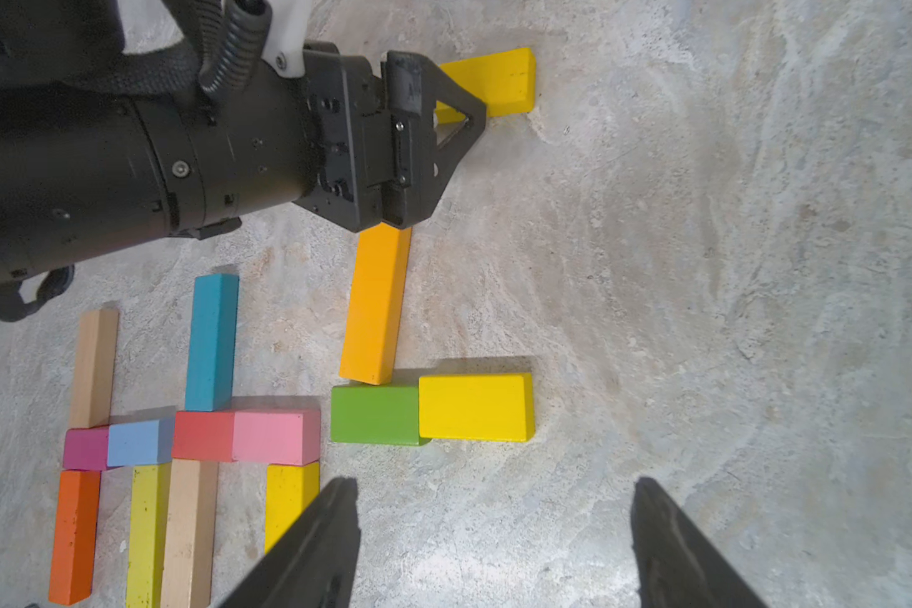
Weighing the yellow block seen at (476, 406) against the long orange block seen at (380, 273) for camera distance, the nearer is the yellow block.
